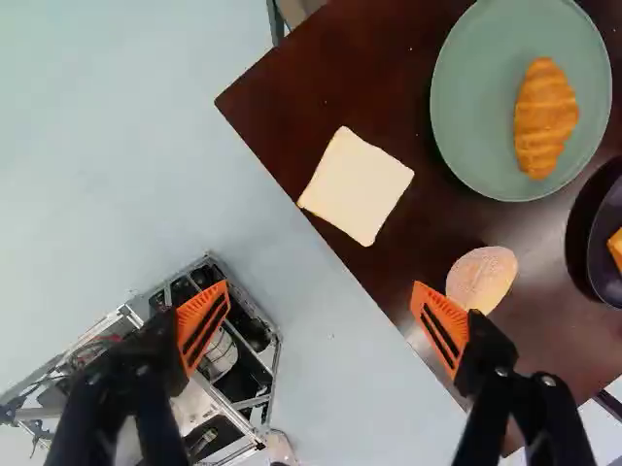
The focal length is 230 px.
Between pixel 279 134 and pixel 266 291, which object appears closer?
pixel 279 134

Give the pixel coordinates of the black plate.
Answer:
(604, 277)

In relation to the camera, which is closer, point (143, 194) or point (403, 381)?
point (143, 194)

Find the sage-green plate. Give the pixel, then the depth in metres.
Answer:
(476, 116), 0.292 metres

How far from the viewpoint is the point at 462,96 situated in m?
0.29

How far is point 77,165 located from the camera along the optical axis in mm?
950

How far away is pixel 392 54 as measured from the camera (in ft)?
0.93

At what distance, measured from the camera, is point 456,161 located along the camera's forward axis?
29.9 cm

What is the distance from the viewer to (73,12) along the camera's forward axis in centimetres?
82.6

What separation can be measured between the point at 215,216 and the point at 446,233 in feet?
3.13

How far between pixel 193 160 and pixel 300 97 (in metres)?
0.86

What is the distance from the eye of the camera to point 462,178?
299 millimetres

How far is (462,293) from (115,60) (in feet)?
4.53

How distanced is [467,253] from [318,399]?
4.368ft

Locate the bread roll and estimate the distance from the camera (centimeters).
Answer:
(484, 279), 28.9 centimeters

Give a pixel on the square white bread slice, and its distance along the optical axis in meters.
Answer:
[358, 185], 0.290 meters

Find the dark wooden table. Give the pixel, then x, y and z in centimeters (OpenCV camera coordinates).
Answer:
(291, 107), at (-3.6, -16.8, 28.7)

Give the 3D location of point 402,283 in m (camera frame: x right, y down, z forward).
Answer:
(0.122, 0.062, 0.341)

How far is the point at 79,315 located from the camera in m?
1.09

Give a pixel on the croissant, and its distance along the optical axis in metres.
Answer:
(545, 116), 0.261 metres

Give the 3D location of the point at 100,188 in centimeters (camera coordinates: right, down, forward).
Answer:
(-94.6, -22.8, 97.5)

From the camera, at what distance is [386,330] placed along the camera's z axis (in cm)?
121.1
